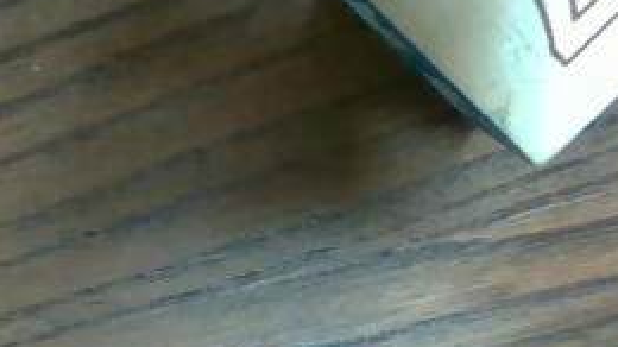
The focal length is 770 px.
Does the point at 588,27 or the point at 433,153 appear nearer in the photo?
the point at 588,27

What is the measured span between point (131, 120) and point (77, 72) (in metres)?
0.011

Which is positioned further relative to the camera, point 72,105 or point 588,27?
point 72,105

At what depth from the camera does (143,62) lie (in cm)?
11.1

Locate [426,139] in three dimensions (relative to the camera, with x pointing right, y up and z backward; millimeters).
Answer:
(17, 5, -117)

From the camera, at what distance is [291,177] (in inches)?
4.58

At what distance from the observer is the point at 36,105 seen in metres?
0.111

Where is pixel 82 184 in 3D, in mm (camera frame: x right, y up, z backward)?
(-35, -2, -114)

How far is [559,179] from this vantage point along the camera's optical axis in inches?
4.70

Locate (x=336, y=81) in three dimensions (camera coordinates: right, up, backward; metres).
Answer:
(0.004, 0.013, -0.114)

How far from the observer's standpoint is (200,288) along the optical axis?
120 millimetres

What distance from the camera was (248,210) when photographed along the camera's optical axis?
11.7 cm

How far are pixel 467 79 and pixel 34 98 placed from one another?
0.063 m

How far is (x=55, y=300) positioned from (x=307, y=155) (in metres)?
0.046

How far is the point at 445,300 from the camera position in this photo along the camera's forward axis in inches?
4.84

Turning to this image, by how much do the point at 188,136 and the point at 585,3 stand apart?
0.057m

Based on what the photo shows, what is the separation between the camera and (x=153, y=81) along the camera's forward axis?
112mm

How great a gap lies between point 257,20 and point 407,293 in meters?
0.048

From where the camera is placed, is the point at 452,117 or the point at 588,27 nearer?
the point at 588,27

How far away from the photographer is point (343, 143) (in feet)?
0.380
